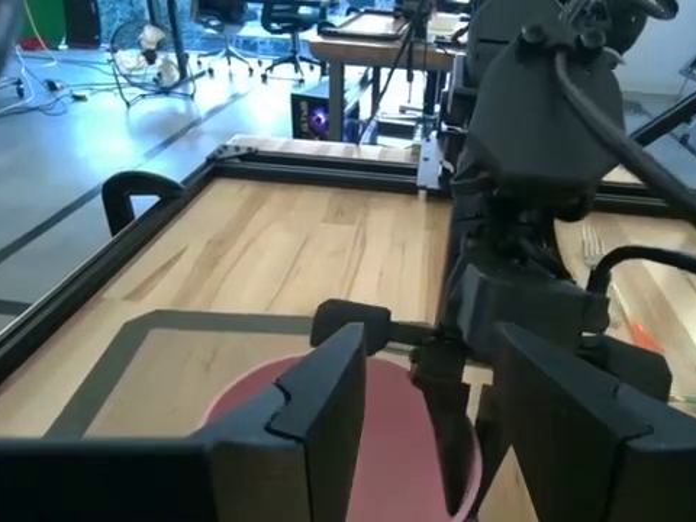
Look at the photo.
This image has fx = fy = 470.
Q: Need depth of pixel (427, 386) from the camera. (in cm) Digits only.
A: 24.0
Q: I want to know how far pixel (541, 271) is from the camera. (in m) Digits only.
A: 0.216
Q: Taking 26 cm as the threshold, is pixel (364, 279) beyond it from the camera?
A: yep
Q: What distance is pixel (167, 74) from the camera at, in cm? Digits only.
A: 411.1
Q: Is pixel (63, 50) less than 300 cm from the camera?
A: nope
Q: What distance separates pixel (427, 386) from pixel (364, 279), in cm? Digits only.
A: 27.2
